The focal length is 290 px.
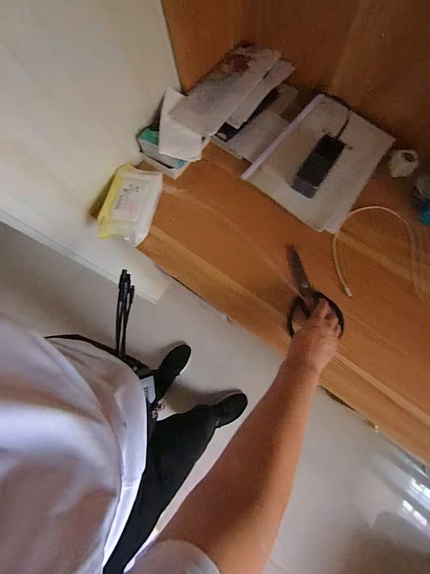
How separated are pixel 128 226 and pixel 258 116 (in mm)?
409

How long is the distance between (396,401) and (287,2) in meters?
0.773

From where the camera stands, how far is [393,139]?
2.015 feet

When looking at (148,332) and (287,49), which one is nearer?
(287,49)

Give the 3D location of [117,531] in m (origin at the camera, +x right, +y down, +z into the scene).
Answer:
(-0.107, 0.268, 0.382)

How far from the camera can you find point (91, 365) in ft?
1.442

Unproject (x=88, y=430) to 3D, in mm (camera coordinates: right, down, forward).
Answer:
(-99, 110, 261)

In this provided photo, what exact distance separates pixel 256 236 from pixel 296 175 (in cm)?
15.9

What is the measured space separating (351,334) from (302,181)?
0.325 m

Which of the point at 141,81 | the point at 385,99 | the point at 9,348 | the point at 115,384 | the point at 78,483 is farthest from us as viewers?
the point at 385,99

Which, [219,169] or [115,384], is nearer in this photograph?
[115,384]

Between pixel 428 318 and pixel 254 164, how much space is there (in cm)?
48.5

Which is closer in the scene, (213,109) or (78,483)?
(78,483)

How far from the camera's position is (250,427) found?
37.5 cm

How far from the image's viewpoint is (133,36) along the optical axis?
460 millimetres

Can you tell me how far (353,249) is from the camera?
601 mm

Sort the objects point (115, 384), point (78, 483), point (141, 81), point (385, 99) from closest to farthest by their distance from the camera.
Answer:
point (78, 483) < point (115, 384) < point (141, 81) < point (385, 99)

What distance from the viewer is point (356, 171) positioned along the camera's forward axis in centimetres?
62.5

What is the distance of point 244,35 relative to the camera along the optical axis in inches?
21.67

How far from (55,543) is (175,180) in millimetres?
628

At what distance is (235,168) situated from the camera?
0.670 metres

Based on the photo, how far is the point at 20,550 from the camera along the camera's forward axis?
178 mm

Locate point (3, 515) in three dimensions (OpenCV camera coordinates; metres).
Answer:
(-0.113, 0.120, 0.188)
